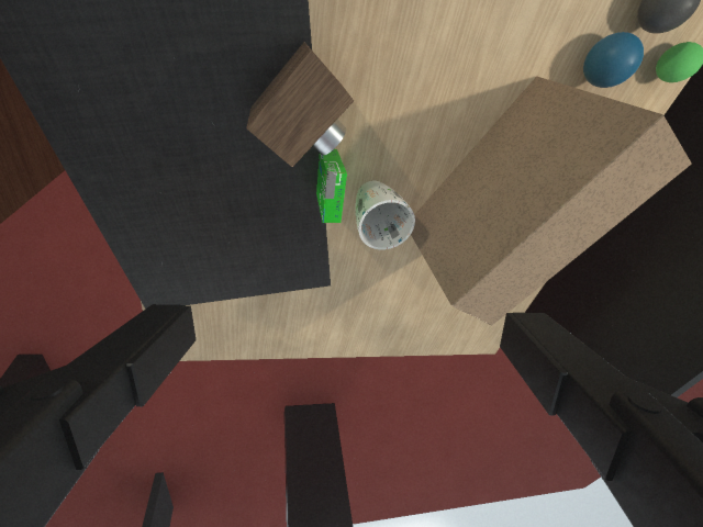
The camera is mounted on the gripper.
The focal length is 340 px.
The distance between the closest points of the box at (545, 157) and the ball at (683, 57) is 0.081 metres.
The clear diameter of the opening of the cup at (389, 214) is 0.050 metres.
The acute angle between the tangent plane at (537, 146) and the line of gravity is 0 degrees.
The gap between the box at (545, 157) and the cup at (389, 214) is 0.031 metres.
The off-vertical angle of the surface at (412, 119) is 90 degrees.
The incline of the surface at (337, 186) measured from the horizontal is 0 degrees.
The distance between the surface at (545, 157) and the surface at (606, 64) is 0.106 metres.
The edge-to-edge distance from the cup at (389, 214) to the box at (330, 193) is 0.016 metres.
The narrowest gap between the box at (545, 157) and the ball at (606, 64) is 0.023 metres.
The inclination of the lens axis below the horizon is 50 degrees.
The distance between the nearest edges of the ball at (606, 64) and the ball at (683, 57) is 0.041 metres.
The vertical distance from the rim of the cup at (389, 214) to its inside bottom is 0.061 metres.
